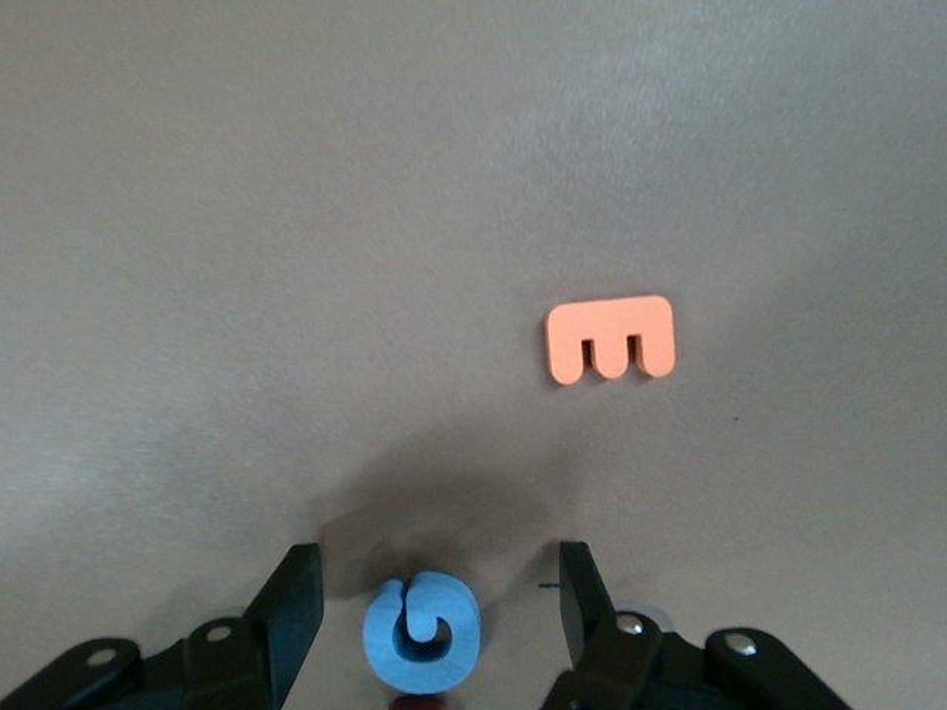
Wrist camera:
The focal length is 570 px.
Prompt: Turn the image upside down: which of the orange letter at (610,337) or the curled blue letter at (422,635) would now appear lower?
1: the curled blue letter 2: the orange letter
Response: 2

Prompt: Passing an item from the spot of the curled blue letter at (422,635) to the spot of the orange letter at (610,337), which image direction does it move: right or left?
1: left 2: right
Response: 2

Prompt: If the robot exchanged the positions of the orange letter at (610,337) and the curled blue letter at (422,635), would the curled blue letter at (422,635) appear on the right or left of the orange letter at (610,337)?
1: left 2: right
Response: 2

